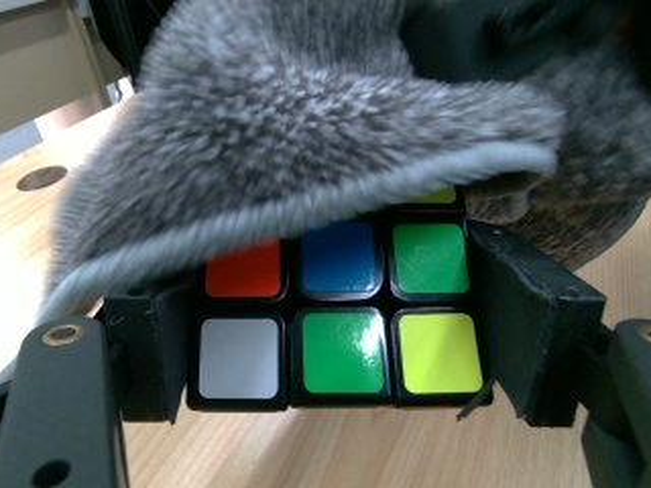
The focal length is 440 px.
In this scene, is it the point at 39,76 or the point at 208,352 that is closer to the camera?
the point at 208,352

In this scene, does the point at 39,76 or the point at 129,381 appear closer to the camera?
the point at 129,381

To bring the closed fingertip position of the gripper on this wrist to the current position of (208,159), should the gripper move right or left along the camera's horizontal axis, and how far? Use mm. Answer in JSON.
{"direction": "left", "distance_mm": 23}

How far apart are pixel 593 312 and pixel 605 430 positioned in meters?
0.017

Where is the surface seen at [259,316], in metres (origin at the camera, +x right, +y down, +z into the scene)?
(-0.014, 0.015, 0.089)

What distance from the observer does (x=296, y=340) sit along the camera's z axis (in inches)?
3.46

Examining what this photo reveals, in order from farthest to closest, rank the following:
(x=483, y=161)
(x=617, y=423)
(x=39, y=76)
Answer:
(x=39, y=76) > (x=483, y=161) > (x=617, y=423)

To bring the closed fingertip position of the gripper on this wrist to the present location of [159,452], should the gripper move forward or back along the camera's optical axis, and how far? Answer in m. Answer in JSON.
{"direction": "forward", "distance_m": 0.078}

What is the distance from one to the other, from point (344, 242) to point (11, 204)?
16.06 inches

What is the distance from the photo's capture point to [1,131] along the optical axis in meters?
1.405

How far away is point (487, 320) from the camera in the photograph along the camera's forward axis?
0.090 meters

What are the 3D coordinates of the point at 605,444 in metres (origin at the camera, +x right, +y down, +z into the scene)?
(0.040, 0.029, 0.068)

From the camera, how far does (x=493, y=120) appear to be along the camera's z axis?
90mm

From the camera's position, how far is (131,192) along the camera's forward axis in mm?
90

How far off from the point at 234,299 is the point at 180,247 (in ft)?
0.053

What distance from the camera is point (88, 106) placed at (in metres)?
1.684

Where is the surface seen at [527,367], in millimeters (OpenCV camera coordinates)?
(34, 21, 77)

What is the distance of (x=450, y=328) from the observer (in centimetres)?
9.0

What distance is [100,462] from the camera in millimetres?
46

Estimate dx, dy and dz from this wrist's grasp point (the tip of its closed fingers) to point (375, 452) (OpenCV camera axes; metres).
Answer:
(0.022, 0.081, 0.075)

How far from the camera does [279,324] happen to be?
89mm

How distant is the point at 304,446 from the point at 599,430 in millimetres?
145

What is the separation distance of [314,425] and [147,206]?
146mm

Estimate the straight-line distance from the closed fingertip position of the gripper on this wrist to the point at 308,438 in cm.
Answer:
11.3

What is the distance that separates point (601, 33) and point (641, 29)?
0.053 feet

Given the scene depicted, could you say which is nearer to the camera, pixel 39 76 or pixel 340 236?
pixel 340 236

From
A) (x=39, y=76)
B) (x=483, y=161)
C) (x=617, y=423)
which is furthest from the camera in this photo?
(x=39, y=76)
